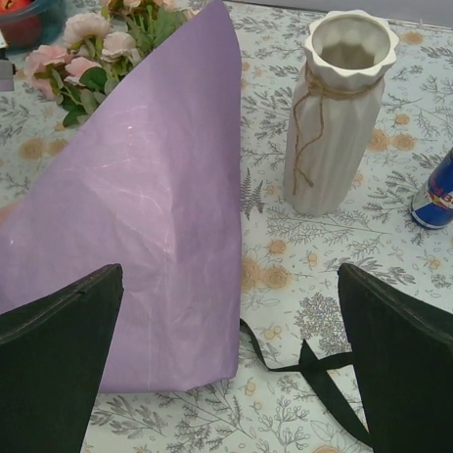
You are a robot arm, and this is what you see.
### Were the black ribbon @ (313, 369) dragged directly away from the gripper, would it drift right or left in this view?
Right

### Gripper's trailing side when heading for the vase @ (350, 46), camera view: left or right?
Left

